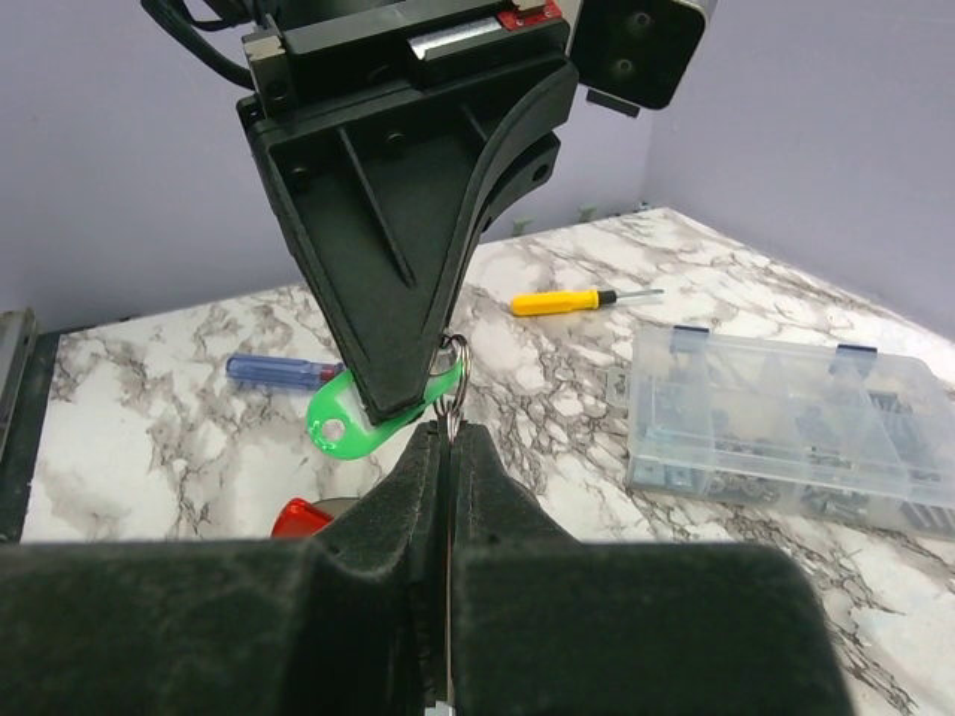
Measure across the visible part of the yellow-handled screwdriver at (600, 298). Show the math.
Real size ≈ 15.2 cm
Opposite edges: (510, 306), (661, 293)
Size in pixels = √((661 − 510)² + (306 − 293)²) = 152 px
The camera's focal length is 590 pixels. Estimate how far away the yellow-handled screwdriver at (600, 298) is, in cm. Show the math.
Distance from the camera = focal length × real size ÷ size in pixels = 590 × 15.2 ÷ 152 = 59.0 cm
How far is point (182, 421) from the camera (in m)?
0.432
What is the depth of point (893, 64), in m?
0.506
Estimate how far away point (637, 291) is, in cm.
57.9
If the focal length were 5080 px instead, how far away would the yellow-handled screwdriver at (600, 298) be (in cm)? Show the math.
Distance from the camera = focal length × real size ÷ size in pixels = 5080 × 15.2 ÷ 152 = 508.0 cm
